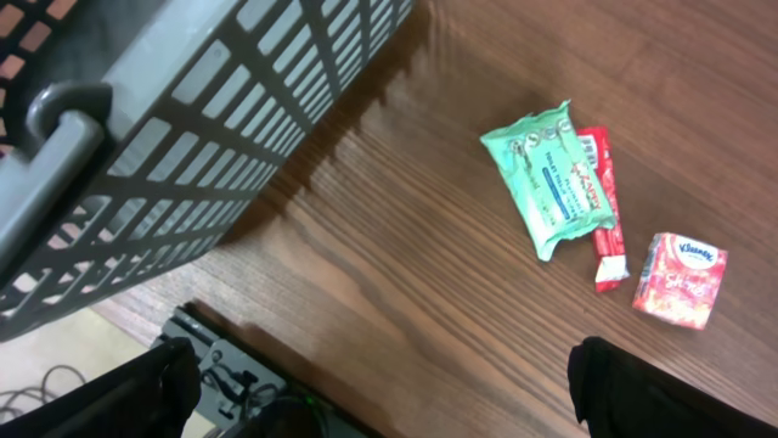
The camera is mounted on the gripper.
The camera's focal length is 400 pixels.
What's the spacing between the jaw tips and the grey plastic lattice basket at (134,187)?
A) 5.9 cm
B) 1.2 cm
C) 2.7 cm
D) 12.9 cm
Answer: D
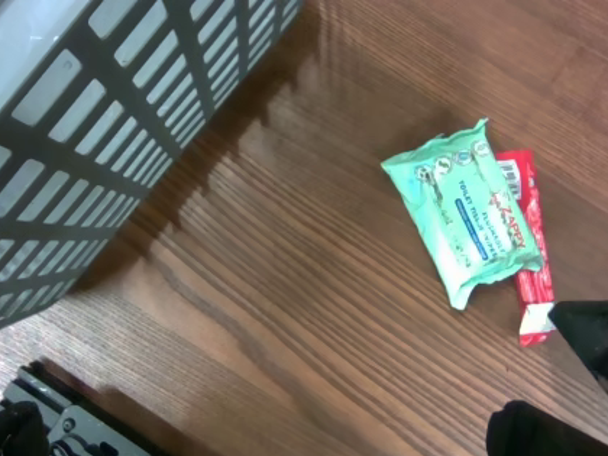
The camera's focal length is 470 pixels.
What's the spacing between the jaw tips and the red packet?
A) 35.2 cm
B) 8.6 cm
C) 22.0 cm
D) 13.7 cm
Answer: A
